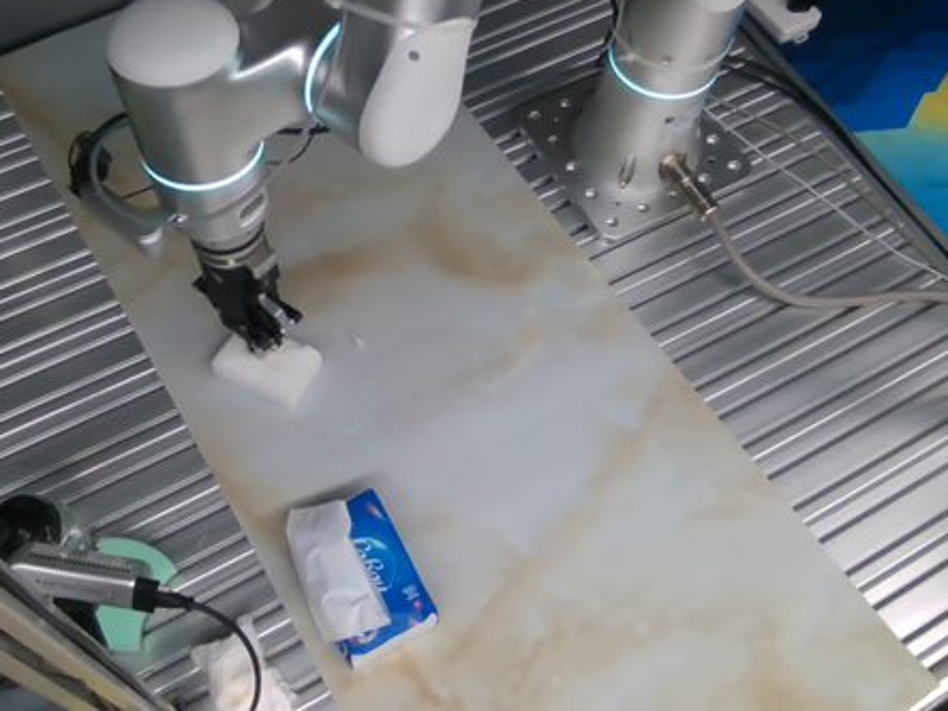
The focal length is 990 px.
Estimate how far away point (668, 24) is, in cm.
99.4
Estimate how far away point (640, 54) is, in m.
1.045
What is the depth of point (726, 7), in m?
0.972
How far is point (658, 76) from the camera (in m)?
1.055
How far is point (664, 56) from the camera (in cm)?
103.0
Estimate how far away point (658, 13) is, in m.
0.993
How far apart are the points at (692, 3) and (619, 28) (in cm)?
11.3
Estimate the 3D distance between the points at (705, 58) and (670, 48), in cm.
4.4
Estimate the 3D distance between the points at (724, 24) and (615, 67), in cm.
13.4
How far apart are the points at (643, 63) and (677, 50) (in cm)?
4.4
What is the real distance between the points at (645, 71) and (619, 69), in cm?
3.9
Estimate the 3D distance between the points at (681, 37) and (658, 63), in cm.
4.4
